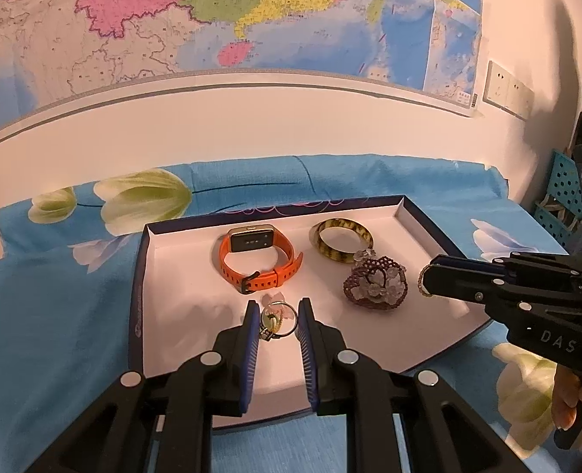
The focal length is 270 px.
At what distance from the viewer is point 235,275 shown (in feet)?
0.677

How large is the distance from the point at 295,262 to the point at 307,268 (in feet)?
0.068

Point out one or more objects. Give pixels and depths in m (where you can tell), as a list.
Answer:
- mottled olive bangle (341, 238)
- orange watch (259, 257): 0.242 m
- blue floral cloth (59, 328): 0.149 m
- large map (210, 18): 0.198 m
- shallow white tray (171, 289): 0.204 m
- blue perforated rack (563, 194)

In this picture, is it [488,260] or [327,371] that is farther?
[488,260]

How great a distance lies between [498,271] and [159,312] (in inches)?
9.51

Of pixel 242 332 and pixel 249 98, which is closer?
pixel 242 332

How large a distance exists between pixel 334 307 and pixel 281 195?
0.550ft

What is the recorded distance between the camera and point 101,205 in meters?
0.260

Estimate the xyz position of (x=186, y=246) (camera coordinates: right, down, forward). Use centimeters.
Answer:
(-10.1, 0.9, 24.1)

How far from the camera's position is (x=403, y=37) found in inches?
10.29

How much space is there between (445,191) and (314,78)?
30.6cm

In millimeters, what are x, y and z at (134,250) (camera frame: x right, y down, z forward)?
(-153, 14, 227)

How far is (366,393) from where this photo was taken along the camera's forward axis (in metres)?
0.062

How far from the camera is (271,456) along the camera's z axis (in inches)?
4.60

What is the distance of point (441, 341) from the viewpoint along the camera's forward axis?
186mm

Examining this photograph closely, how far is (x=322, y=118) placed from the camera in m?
0.315

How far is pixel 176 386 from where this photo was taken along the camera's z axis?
0.063m

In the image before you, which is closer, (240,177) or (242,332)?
(242,332)
